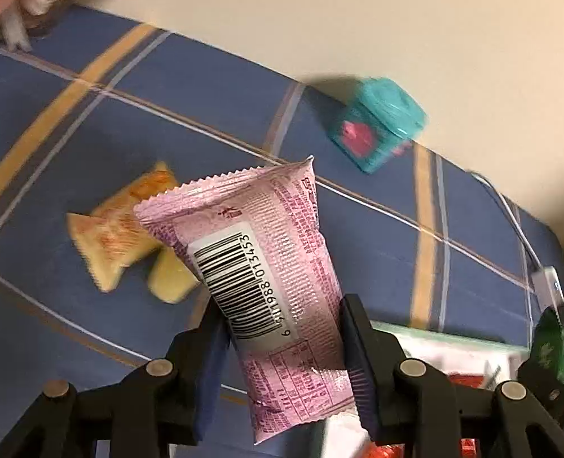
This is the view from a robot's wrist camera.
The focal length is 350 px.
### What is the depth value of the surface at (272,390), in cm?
It's about 10.6 cm away.

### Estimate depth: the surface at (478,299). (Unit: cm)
The surface at (478,299) sits about 38.3 cm away.

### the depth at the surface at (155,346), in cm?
23.8 cm or so.

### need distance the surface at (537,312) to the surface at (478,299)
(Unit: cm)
Around 16.4 cm.

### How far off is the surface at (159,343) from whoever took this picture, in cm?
It's roughly 24.0 cm from the lens.

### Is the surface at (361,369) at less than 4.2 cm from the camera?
nope

